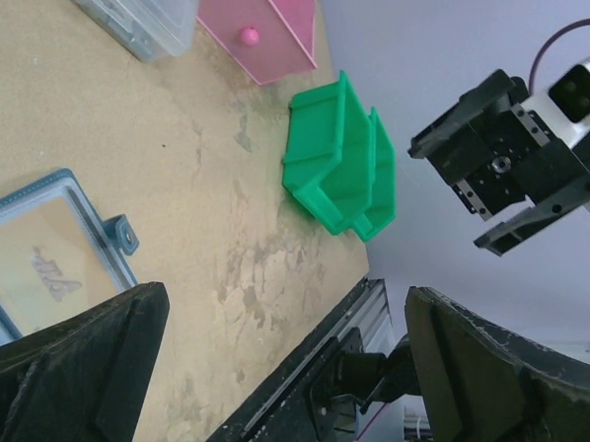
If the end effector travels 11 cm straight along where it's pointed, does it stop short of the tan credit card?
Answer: no
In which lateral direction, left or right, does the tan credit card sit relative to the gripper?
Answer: left
